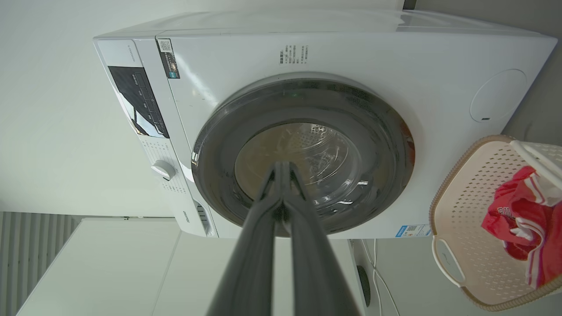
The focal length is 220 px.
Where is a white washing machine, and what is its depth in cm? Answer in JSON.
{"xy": [360, 93], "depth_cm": 35.1}
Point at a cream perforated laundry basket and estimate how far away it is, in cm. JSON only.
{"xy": [480, 268], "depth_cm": 44.1}
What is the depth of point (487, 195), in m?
0.48
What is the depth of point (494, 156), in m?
0.41
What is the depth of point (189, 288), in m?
1.18
